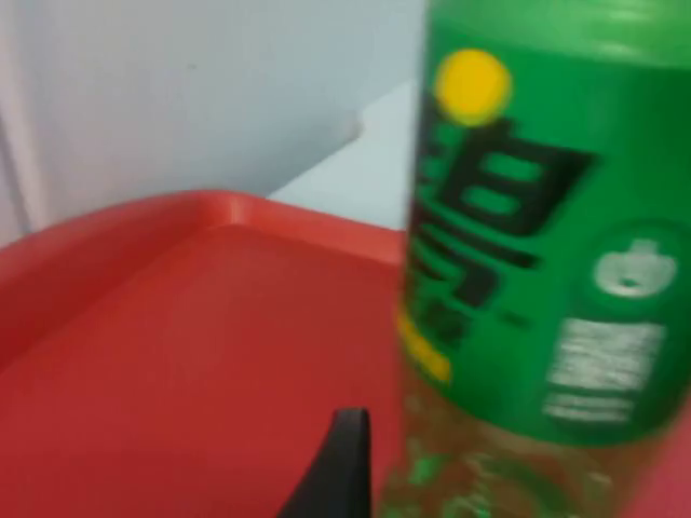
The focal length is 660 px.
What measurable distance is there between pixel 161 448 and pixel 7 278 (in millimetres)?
95

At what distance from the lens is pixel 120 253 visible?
31.1 centimetres

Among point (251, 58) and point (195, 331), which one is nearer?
point (195, 331)

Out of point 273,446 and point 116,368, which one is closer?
point 273,446

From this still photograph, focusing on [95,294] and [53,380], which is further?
[95,294]

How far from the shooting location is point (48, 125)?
287 millimetres

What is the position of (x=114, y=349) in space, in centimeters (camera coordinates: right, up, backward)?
(-9.8, -3.3, -27.7)

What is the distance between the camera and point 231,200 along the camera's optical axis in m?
0.352

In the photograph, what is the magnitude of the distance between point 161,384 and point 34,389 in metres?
0.048

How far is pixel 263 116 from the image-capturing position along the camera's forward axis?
41.9 cm

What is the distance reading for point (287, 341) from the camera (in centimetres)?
28.2

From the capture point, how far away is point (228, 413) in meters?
0.246

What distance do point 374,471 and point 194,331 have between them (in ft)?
0.346

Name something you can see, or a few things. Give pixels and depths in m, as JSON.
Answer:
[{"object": "tray floor", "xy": [185, 368], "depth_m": 0.267}]

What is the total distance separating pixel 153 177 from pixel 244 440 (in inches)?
6.83

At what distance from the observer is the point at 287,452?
0.231m

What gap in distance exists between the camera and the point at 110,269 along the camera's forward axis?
306 millimetres

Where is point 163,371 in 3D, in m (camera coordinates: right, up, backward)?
(-0.074, -0.040, -0.265)
